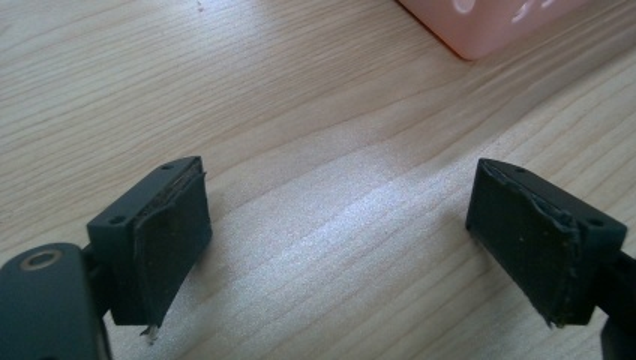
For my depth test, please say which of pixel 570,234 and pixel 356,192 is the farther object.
Pixel 356,192 is farther.
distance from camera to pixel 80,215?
It's 10.6cm away.
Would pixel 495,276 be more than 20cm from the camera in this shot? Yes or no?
no
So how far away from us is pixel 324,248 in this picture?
10.5cm from the camera.
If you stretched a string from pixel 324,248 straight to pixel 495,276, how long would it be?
Just about 5.5cm.
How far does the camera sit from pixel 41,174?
11.1cm.
